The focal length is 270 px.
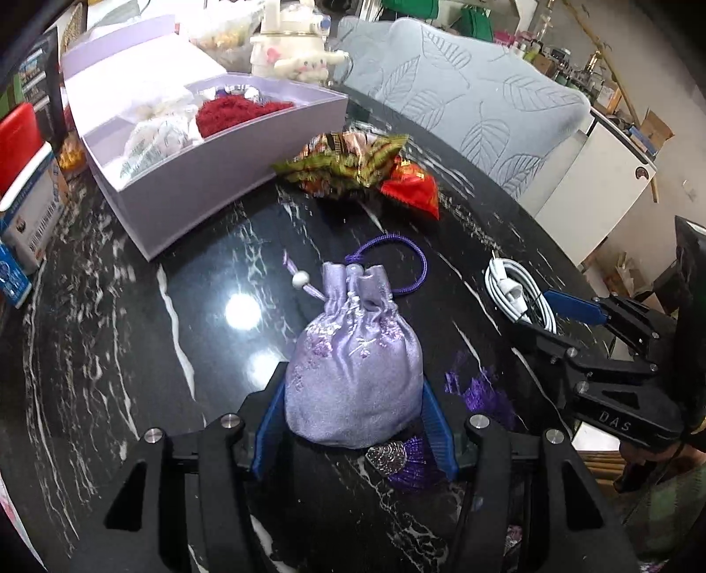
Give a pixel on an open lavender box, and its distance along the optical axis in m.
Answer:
(212, 176), 0.154 m

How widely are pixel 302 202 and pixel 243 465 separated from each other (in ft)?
0.588

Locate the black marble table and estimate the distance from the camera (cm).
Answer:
(133, 330), 11.9 cm

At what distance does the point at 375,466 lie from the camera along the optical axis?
108mm

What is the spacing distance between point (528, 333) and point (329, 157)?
0.174m

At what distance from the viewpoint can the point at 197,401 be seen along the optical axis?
109 millimetres

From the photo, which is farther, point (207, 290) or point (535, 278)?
point (535, 278)

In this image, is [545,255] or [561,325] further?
[545,255]

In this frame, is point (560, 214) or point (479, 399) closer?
point (479, 399)

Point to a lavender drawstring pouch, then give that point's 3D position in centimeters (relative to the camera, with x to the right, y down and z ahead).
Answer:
(353, 366), at (0.0, 2.3, 8.8)

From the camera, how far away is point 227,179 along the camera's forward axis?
0.167 m

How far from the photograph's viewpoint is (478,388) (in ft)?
0.452

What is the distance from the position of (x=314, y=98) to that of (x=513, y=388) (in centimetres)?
31.6

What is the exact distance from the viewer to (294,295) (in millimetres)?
150

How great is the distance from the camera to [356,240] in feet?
0.596

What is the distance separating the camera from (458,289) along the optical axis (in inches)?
6.86

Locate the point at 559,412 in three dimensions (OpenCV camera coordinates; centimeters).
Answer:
(14.4, 7.9, 13.4)

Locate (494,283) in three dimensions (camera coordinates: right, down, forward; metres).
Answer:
(0.100, -0.010, 0.171)

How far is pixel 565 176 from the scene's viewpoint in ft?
3.331

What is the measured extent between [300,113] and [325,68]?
15.3 centimetres
